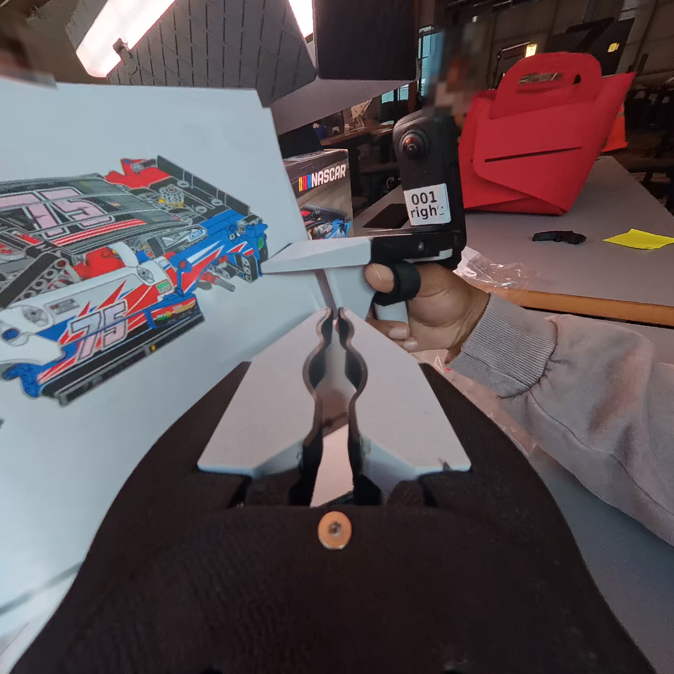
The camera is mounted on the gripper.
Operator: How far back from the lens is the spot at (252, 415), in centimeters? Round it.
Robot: 8cm.
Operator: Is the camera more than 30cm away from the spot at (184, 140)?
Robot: No.
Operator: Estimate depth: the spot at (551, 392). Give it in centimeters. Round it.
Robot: 23cm.
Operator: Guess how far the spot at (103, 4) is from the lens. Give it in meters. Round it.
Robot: 0.22m.
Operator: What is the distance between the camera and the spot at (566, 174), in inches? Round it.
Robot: 25in.
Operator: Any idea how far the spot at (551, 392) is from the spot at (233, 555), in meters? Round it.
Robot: 0.26m.
